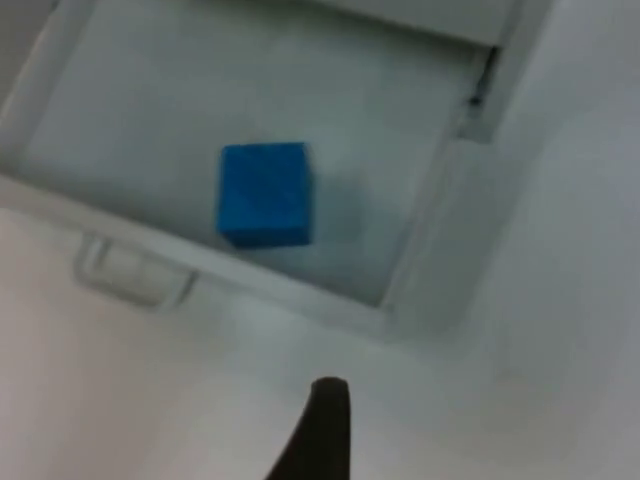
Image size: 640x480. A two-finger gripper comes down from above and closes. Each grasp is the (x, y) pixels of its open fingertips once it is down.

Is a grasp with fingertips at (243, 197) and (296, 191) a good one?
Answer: No

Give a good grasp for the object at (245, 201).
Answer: [[210, 206], [330, 203]]

